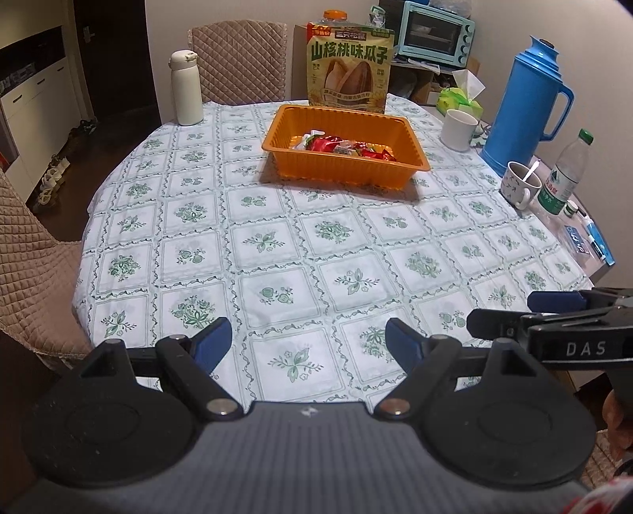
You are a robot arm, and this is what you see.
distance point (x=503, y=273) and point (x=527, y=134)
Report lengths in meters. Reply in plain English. About 0.373 m.
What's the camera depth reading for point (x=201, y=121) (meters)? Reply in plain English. Around 0.649 m.
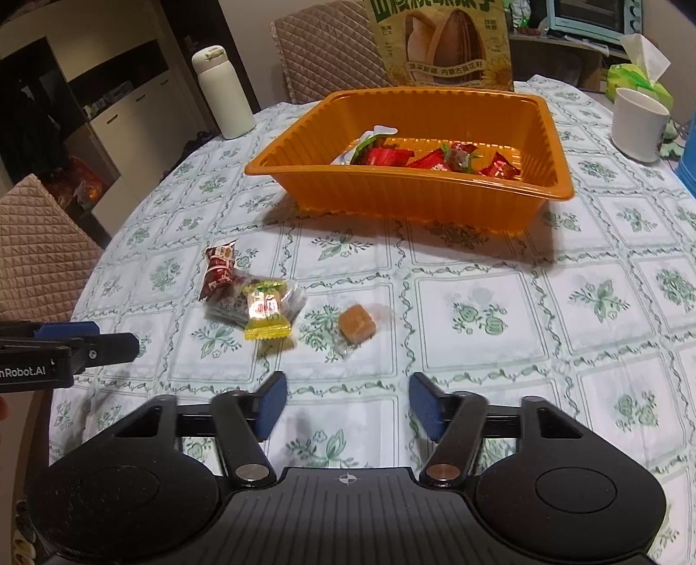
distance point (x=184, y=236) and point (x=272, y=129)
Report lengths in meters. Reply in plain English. About 0.264 m.
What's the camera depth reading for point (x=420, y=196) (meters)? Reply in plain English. Around 0.244 m.
